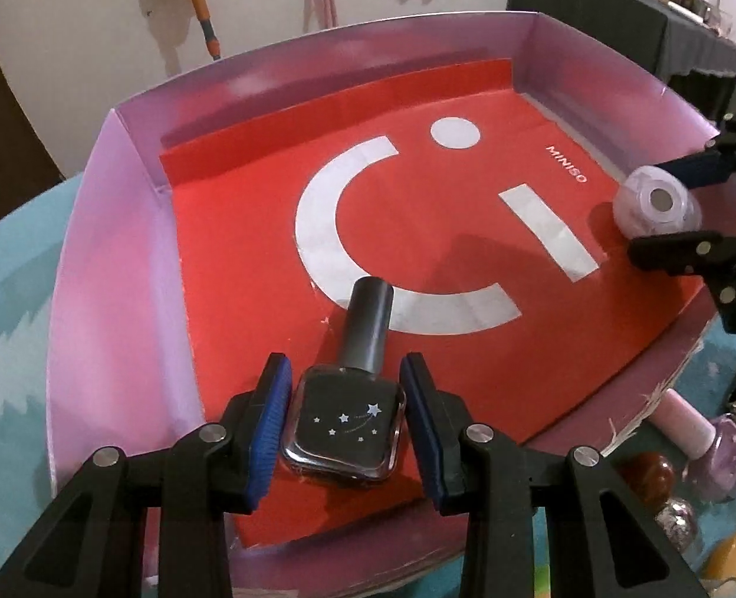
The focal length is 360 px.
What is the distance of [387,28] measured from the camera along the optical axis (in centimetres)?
17.9

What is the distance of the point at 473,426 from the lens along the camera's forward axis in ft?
0.263

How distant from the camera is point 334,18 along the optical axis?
885 millimetres

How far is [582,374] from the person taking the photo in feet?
0.427

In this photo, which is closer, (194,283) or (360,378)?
(360,378)

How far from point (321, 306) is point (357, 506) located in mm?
84

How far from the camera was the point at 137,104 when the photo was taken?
0.501 feet

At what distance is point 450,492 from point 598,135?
266 millimetres

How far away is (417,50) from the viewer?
0.197m

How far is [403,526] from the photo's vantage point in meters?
0.107

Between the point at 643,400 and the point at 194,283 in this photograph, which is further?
the point at 194,283

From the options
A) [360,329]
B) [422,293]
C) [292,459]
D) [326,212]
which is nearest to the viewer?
[292,459]

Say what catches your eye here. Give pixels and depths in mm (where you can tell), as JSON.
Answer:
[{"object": "pink-walled box", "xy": [111, 260], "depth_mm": 118}, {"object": "lilac polish bottle", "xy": [713, 443]}, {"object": "dark cabinet", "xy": [613, 13]}, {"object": "black nail polish bottle", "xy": [344, 426], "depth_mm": 104}]

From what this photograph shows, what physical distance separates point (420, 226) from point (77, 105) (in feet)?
4.146

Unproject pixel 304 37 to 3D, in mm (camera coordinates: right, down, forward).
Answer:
(-34, -149, 167)

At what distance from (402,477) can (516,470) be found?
5.9 centimetres

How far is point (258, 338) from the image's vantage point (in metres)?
0.148

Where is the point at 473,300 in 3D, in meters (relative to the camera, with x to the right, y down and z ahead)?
(0.046, 0.001, 0.153)
